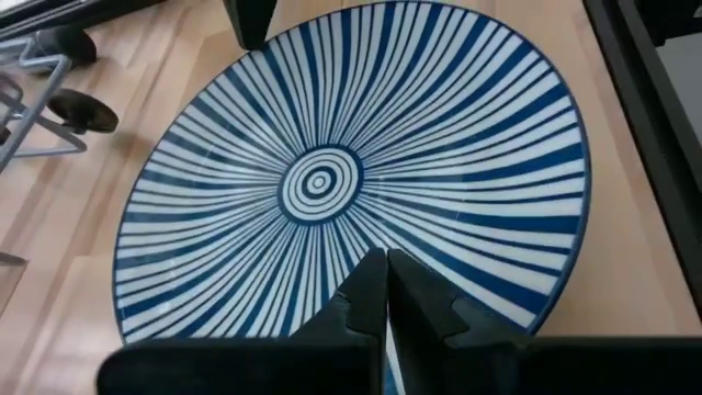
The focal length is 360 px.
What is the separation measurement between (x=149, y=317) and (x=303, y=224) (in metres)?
0.082

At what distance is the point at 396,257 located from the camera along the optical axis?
98 mm

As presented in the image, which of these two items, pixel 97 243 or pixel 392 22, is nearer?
pixel 392 22

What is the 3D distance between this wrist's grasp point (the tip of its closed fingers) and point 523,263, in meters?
0.050

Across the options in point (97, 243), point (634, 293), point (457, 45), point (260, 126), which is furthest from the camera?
point (97, 243)

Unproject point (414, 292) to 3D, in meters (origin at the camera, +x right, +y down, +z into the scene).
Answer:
(0.013, 0.020, 0.076)

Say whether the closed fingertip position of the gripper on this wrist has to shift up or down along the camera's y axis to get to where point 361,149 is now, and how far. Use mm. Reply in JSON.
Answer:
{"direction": "up", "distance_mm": 45}

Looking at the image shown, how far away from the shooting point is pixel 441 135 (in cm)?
16.6

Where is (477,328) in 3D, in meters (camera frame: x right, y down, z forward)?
(0.021, 0.022, 0.060)

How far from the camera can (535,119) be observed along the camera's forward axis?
0.140 meters

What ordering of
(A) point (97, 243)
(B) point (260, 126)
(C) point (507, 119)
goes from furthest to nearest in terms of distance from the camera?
(A) point (97, 243) > (B) point (260, 126) > (C) point (507, 119)

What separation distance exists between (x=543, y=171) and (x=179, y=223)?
17.5cm

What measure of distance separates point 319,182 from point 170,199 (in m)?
0.086

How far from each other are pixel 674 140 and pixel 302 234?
0.530 ft

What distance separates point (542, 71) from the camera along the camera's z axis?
0.143 metres

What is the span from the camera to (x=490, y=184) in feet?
0.471

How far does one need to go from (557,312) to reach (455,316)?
0.296 ft

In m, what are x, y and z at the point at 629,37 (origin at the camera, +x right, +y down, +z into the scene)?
(0.133, -0.079, 0.171)

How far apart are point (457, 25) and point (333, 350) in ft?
0.593

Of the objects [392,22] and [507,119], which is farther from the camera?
[392,22]

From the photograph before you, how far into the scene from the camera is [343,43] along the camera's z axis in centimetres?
20.4

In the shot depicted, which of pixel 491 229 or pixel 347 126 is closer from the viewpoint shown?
pixel 491 229

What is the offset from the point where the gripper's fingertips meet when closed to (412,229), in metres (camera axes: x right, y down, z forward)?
(0.015, -0.007, 0.041)

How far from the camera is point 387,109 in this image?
0.183m

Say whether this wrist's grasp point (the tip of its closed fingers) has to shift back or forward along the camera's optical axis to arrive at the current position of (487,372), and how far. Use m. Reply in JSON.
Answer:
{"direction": "back", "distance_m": 0.066}

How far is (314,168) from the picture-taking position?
18.5 cm

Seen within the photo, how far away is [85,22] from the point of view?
1.275 ft
